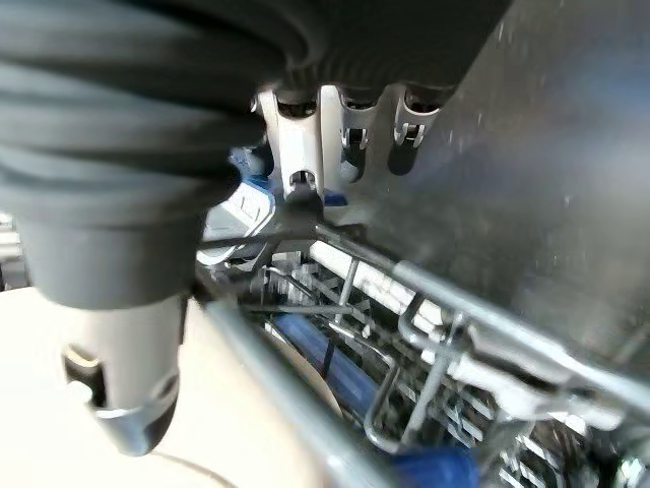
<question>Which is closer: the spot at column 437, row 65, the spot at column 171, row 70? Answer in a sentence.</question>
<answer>The spot at column 171, row 70 is the nearer one.</answer>
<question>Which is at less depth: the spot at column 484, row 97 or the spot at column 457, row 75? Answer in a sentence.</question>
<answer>The nearer one is the spot at column 457, row 75.</answer>
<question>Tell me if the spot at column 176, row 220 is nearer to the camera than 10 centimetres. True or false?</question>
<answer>True.</answer>
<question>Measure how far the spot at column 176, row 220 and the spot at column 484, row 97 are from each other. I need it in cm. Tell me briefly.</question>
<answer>Roughly 25.9 centimetres.</answer>
